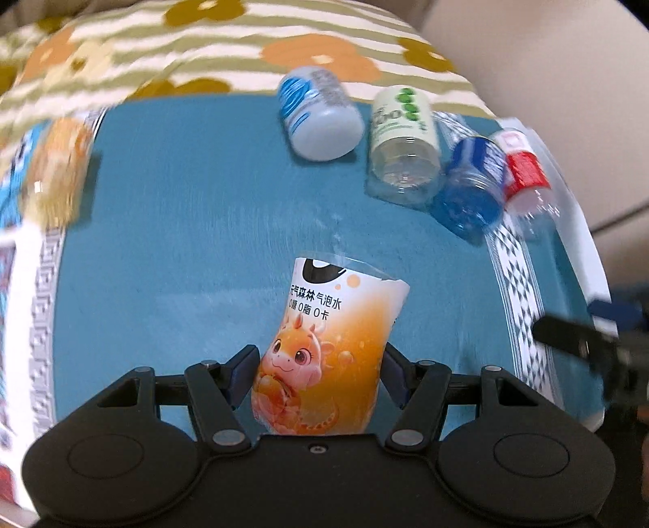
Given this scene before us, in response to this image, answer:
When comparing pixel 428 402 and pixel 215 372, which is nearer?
pixel 428 402

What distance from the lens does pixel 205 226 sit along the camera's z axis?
0.706ft

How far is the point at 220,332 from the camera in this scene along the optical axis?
19.5 cm

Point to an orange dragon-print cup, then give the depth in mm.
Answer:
(324,358), 114 mm

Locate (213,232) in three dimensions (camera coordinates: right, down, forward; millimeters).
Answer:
(-78, -36, 215)

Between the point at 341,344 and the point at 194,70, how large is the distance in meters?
0.692

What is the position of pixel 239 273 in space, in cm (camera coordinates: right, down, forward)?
(-5.5, -0.5, 21.0)

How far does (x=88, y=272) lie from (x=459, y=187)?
304 millimetres

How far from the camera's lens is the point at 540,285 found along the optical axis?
0.273 meters

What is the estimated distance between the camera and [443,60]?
0.713 metres

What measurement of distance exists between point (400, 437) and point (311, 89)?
0.240 metres

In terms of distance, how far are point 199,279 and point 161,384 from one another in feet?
0.397

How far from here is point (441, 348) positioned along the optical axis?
22.5cm

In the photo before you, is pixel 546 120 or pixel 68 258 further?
pixel 546 120

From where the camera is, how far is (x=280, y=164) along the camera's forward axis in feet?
0.807

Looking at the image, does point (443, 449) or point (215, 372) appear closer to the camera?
point (443, 449)

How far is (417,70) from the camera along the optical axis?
658mm

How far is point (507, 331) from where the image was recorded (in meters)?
0.244
